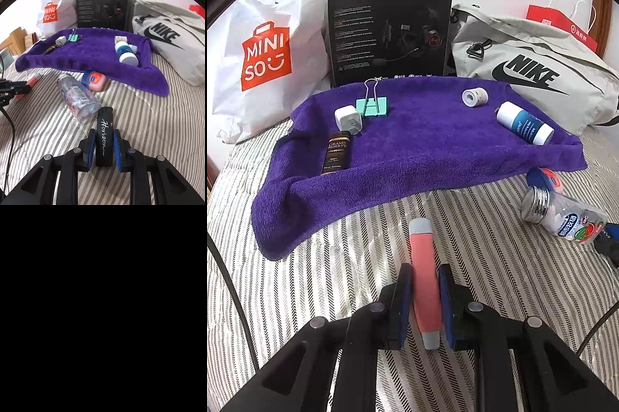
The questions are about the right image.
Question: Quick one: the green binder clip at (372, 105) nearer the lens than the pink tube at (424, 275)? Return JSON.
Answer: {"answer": false}

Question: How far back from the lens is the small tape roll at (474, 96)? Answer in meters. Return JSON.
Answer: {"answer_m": 0.250}

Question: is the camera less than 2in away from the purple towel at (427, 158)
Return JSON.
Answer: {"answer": false}

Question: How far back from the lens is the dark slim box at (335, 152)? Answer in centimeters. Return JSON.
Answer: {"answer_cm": 17.9}

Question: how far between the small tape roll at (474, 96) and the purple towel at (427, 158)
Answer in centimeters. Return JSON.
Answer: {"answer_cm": 19.1}

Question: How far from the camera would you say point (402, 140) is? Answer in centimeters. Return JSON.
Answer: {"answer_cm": 20.4}

